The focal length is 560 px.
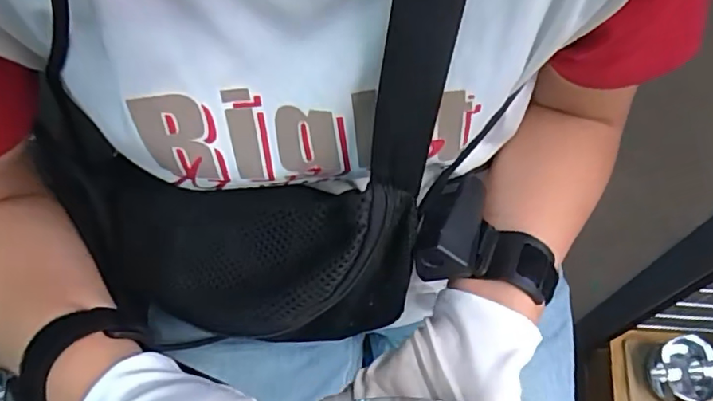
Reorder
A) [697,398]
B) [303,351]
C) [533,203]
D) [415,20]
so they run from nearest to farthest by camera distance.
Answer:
[415,20]
[533,203]
[303,351]
[697,398]

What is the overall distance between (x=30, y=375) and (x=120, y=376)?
0.06 metres

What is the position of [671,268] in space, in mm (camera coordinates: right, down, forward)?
(324, 70, 549)

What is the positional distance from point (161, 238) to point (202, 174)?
7.0cm

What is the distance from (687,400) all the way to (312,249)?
24.59 inches

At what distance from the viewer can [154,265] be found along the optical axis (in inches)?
13.64

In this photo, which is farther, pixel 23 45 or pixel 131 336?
pixel 131 336

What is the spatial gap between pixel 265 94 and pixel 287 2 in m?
0.05

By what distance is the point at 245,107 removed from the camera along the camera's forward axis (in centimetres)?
27.8

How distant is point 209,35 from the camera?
252mm

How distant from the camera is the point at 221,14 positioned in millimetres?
245

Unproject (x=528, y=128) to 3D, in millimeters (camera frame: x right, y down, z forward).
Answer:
(119, -49, 379)

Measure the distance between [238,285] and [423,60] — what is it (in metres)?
0.17

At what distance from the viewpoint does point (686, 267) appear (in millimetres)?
517

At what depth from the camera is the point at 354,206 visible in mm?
277

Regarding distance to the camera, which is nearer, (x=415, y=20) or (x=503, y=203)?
(x=415, y=20)

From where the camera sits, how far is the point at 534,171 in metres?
0.37

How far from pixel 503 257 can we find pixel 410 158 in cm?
10.1

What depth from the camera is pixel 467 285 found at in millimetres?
333

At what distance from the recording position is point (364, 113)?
0.27 m

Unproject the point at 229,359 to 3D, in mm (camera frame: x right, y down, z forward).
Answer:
(-102, 129, 467)

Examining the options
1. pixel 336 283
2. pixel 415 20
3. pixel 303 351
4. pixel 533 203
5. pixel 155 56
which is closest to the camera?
pixel 415 20

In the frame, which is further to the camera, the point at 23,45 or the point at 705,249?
the point at 705,249
